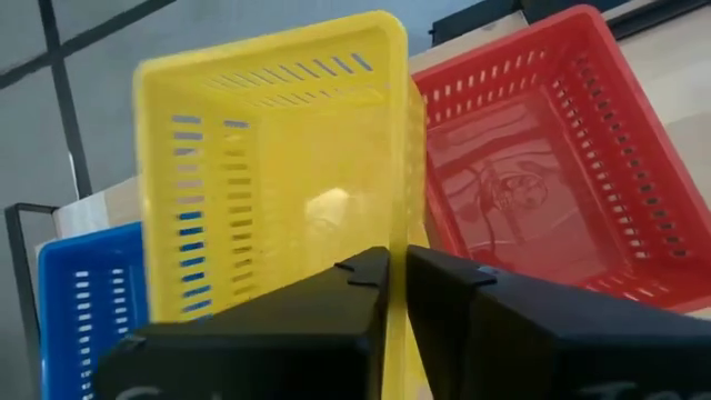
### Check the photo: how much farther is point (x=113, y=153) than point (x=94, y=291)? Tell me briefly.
1129 mm farther.

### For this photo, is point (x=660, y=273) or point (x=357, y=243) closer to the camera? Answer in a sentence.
I'd say point (x=357, y=243).

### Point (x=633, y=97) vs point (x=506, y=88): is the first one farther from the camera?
No

